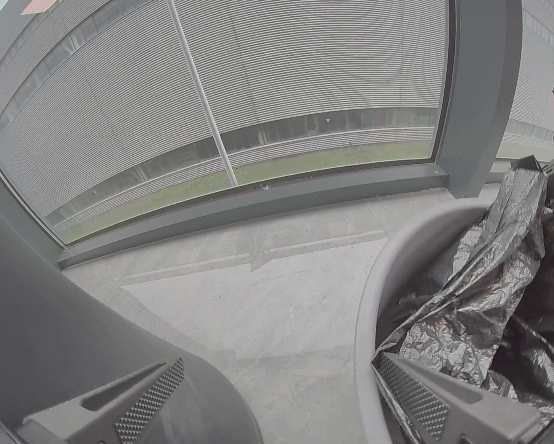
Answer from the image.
Which has the larger depth value, the spot at pixel (165, 165) or the spot at pixel (313, 352)? Tell me briefly. -> The spot at pixel (165, 165) is deeper.
Please determine how far apart the spot at pixel (167, 163) and the spot at pixel (165, 290) are. (Unit: cm) Tell me briefly. -> I get 32.5 cm.
Which sits further from the lens, the spot at pixel (165, 290) or the spot at pixel (336, 394)? Tell me briefly. -> The spot at pixel (165, 290) is farther.
What is the distance between the camera and the spot at pixel (167, 163)? (Unit: cm) Tell me briefly. -> 51.0 cm.
How distant is the spot at pixel (336, 394) from the spot at pixel (165, 165)? (Unit: cm) Tell me briefly. -> Roughly 62.0 cm.
How far is the spot at pixel (264, 290) from where the picture was taken? (Unit: cm) Tell me briefly. -> 37.3 cm or so.
